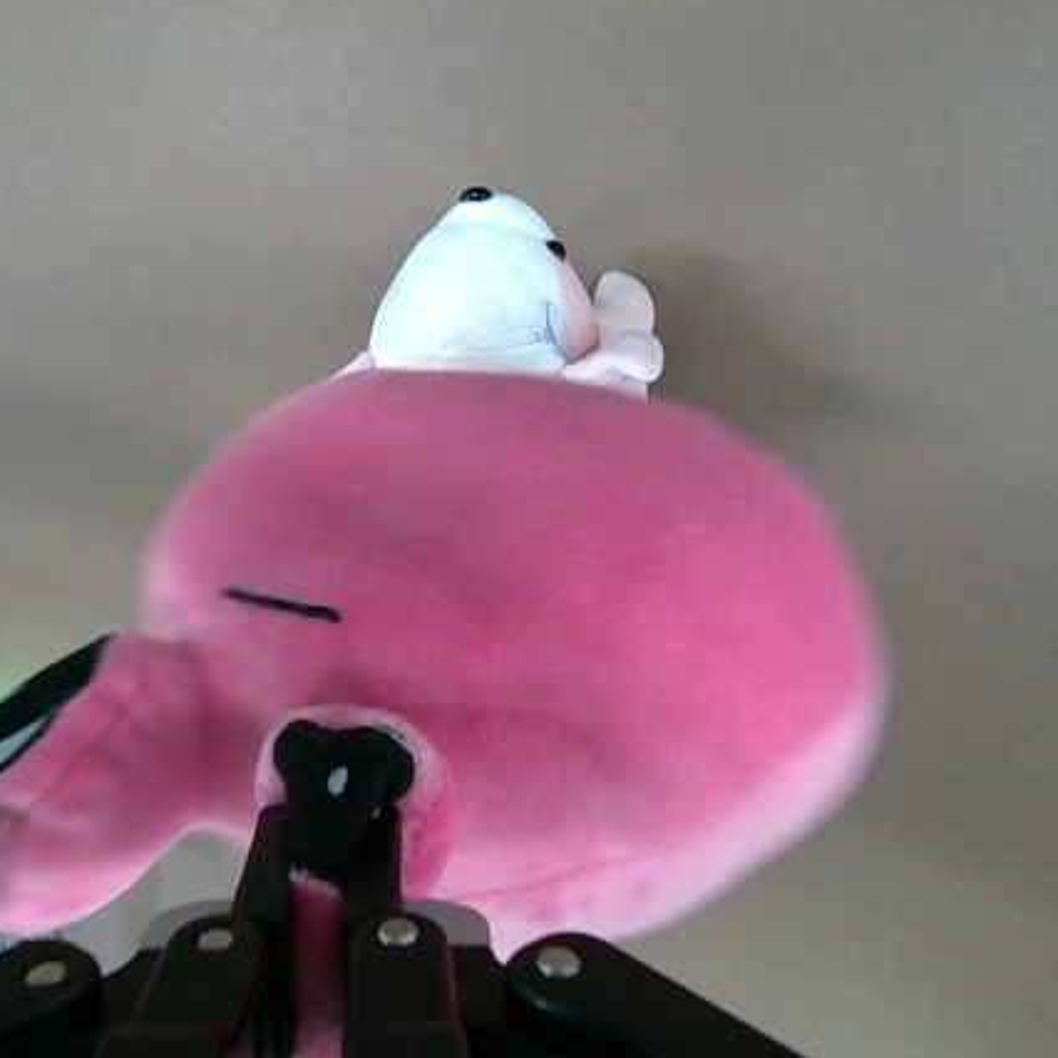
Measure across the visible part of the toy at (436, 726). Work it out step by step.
True span ≈ 13.7 cm
Edges: (189, 483), (643, 928)
Apparent span = sqrt((643 - 189)^2 + (928 - 483)^2) = 636 px
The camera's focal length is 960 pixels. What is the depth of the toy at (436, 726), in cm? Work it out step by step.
Depth = focal length * true span / apparent span = 960 * 13.7 / 636 = 20.7 cm
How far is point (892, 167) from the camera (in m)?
0.461
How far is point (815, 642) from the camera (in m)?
0.194
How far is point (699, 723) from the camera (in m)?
0.184
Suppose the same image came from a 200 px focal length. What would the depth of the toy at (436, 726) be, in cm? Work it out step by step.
Depth = focal length * true span / apparent span = 200 * 13.7 / 636 = 4.3 cm
